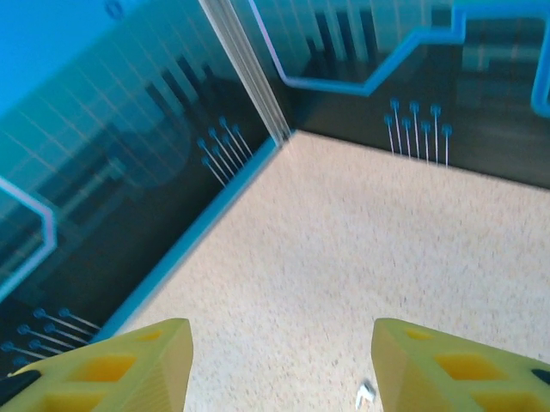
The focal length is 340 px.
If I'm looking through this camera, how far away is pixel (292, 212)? Approximately 70.9cm.
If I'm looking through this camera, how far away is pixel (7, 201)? Approximately 54.1cm.
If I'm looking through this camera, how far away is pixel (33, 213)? Approximately 57.2cm.
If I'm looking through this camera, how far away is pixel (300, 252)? Approximately 64.0cm.
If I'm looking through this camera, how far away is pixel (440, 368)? Approximately 6.4cm.
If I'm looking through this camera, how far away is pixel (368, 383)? Approximately 46.6cm.
